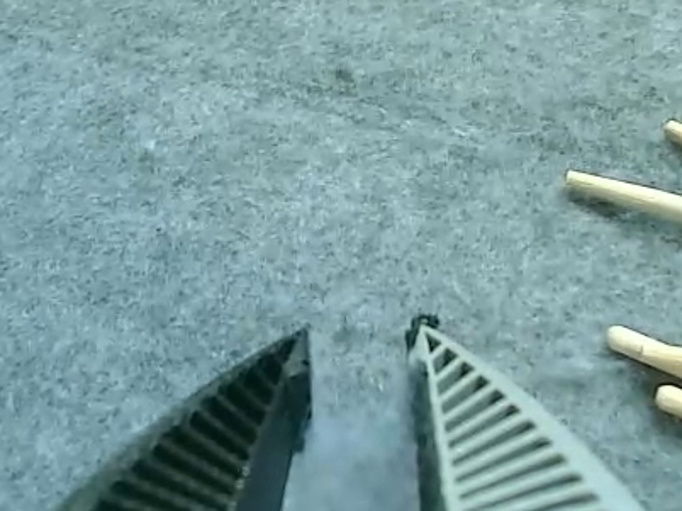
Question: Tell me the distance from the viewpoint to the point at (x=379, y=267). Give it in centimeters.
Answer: Its depth is about 19.7 cm.

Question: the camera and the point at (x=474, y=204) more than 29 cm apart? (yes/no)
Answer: no

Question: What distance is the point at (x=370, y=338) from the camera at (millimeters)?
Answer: It's about 189 mm away.

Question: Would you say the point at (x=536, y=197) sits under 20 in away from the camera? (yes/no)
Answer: yes

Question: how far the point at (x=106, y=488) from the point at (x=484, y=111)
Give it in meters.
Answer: Around 0.153 m.

